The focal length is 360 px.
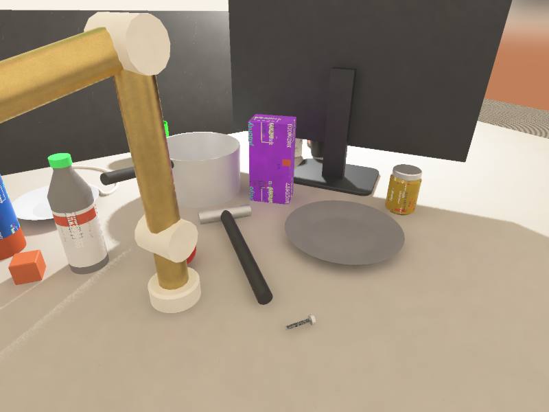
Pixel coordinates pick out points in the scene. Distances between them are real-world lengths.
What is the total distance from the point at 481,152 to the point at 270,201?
761mm

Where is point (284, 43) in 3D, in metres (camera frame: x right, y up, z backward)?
(0.024, 0.390, -0.873)

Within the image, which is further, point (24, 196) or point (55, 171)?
point (24, 196)

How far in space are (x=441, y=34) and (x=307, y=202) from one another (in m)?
0.446

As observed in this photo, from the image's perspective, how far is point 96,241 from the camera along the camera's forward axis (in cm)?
60.9

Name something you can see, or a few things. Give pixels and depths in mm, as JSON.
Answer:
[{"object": "monitor", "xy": [365, 76], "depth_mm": 836}, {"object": "bottle", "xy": [76, 217], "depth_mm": 569}, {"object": "box", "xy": [272, 158], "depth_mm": 796}, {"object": "hammer", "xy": [240, 246], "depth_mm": 652}]

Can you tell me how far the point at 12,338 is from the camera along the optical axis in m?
0.499

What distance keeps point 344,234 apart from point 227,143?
394 millimetres

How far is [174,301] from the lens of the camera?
528mm

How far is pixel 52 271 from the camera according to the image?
62.4 cm

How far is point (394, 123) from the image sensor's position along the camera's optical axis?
85.9 cm

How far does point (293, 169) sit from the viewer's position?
85.1 cm

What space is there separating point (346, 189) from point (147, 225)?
0.536m

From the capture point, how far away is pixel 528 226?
77.5cm

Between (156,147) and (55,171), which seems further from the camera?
(55,171)

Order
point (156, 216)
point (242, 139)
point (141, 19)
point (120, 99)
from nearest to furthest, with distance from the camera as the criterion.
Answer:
point (141, 19) < point (120, 99) < point (156, 216) < point (242, 139)

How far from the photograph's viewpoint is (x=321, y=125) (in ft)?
3.046

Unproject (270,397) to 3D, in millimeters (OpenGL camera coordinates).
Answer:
(-4, -227, -429)
